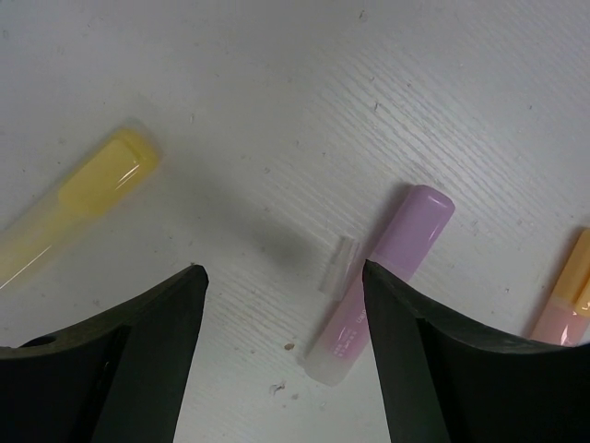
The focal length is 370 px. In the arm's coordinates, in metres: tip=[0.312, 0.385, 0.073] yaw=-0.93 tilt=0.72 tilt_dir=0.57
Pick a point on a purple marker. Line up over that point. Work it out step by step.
Purple marker: at (411, 232)
Going straight down, the gripper lands at: (282, 248)
Gap right in the image ≈ 0.062 m
Gap up in the image ≈ 0.010 m
Image right, in the arm's axes = (cos(yaw), sin(yaw)) = (cos(-0.93), sin(-0.93)) = (0.598, -0.802)
Image up, in the arm's axes = (-sin(yaw), cos(yaw)) = (0.802, 0.598)
Move = gap right × image right + gap up × image up = 0.062 × (0.598, -0.802) + 0.010 × (0.802, 0.598) = (0.045, -0.044) m
Target = tip + move = (0.312, 0.385) + (0.045, -0.044) = (0.357, 0.341) m
Distance to move = √(0.045² + (-0.044)²) = 0.063 m
Lined up to begin with (within 0.02 m)? 0.063 ≥ 0.02, so no
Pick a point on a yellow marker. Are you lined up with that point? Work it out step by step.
Yellow marker: at (83, 208)
Going straight down, the gripper lands at: (282, 248)
Gap right in the image ≈ -0.093 m
Gap up in the image ≈ 0.024 m
Image right, in the arm's axes = (cos(yaw), sin(yaw)) = (cos(-0.93), sin(-0.93)) = (0.598, -0.802)
Image up, in the arm's axes = (-sin(yaw), cos(yaw)) = (0.802, 0.598)
Move = gap right × image right + gap up × image up = -0.093 × (0.598, -0.802) + 0.024 × (0.802, 0.598) = (-0.036, 0.089) m
Target = tip + move = (0.312, 0.385) + (-0.036, 0.089) = (0.276, 0.474) m
Distance to move = √((-0.036)² + 0.089²) = 0.096 m
Lined up (within 0.02 m)? 0.096 ≥ 0.02, so no
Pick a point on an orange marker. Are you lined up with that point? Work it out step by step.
Orange marker: at (567, 295)
Going straight down, the gripper lands at: (282, 248)
Gap right in the image ≈ 0.151 m
Gap up in the image ≈ -0.028 m
Image right, in the arm's axes = (cos(yaw), sin(yaw)) = (cos(-0.93), sin(-0.93)) = (0.598, -0.802)
Image up, in the arm's axes = (-sin(yaw), cos(yaw)) = (0.802, 0.598)
Move = gap right × image right + gap up × image up = 0.151 × (0.598, -0.802) + (-0.028) × (0.802, 0.598) = (0.068, -0.138) m
Target = tip + move = (0.312, 0.385) + (0.068, -0.138) = (0.380, 0.247) m
Distance to move = √(0.068² + (-0.138)²) = 0.154 m
Lined up (within 0.02 m)? 0.154 ≥ 0.02, so no
